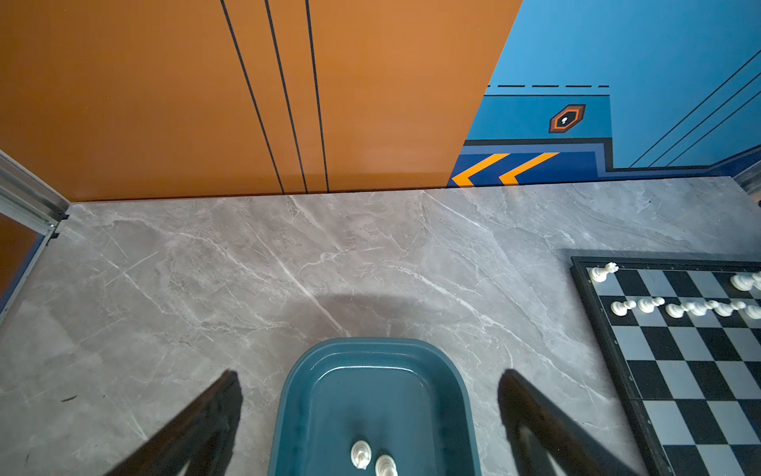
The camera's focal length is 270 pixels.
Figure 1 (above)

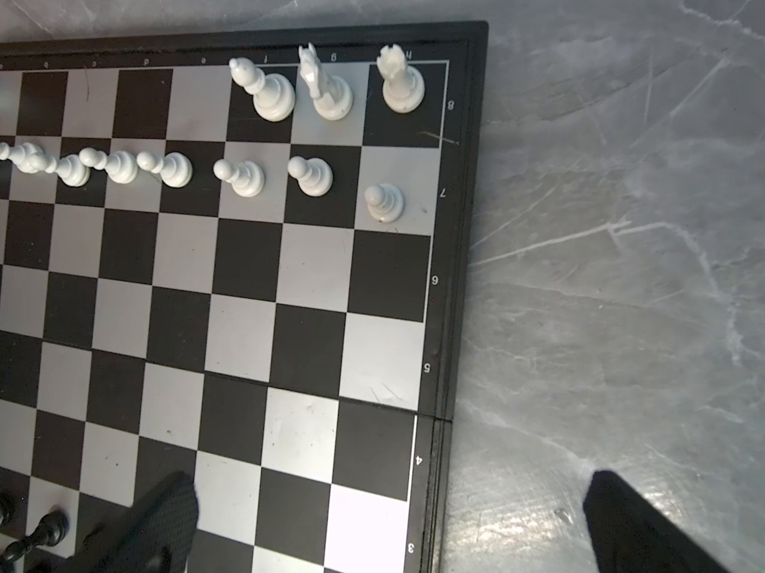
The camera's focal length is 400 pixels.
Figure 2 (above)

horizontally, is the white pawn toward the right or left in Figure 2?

Left

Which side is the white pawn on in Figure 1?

Right

